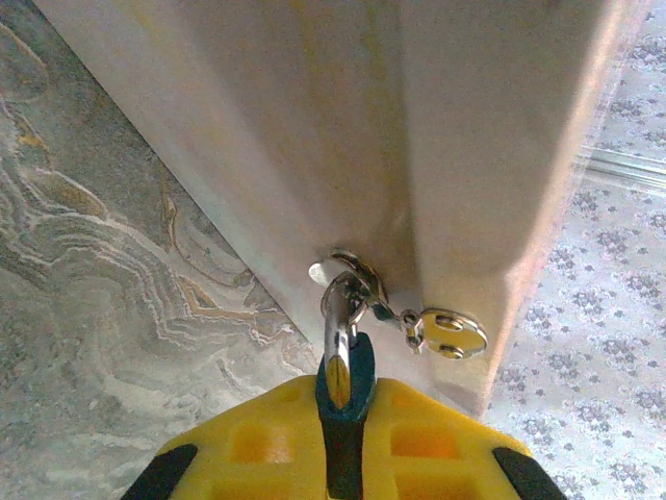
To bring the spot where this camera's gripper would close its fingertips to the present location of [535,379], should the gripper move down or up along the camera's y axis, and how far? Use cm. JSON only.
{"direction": "down", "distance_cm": 18.0}

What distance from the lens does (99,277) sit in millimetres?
98

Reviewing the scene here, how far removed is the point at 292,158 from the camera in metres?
0.074

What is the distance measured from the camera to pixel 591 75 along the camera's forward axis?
0.038m

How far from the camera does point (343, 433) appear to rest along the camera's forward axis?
0.232 feet

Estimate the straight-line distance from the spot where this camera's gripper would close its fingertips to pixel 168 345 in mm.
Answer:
62

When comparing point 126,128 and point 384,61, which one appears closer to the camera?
point 384,61

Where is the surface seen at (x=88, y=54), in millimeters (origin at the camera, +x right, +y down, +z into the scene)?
(-45, -37, 76)

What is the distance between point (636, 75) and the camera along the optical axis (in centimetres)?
53.1

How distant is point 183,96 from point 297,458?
6.5 centimetres

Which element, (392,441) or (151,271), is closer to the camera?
(392,441)

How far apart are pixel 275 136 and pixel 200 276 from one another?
70 mm

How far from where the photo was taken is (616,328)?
65.5cm

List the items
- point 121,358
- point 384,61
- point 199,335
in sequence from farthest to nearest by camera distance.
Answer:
point 199,335
point 121,358
point 384,61

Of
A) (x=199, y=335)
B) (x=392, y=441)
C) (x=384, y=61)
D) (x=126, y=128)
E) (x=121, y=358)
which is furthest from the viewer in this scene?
(x=199, y=335)

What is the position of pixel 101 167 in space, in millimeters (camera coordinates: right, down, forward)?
(-50, -18, 89)

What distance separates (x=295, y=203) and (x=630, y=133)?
29.10 inches

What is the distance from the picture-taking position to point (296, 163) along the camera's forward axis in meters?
0.074

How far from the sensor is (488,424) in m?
0.675

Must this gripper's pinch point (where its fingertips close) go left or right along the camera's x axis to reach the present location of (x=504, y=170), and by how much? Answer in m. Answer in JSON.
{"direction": "right", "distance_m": 0.020}

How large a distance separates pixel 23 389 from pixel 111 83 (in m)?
0.071

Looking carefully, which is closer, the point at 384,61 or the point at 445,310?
the point at 384,61

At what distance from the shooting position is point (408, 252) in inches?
3.08

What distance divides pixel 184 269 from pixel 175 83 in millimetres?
61

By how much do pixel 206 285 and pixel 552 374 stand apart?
697mm

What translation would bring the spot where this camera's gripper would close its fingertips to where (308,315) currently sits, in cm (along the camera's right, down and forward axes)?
(-1.1, -0.9, 6.6)

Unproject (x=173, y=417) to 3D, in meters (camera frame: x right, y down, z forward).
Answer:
(-0.055, 0.058, 0.140)
